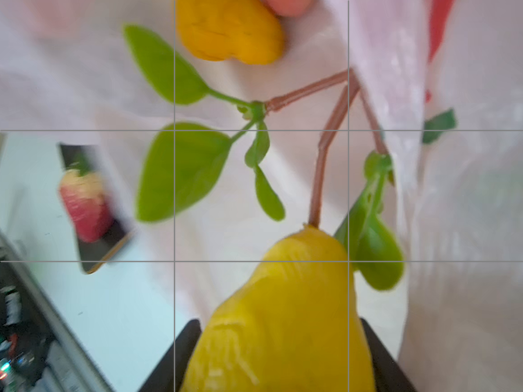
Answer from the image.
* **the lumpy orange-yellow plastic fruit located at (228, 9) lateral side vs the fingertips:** Left
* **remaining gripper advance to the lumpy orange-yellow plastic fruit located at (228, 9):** 15.9cm
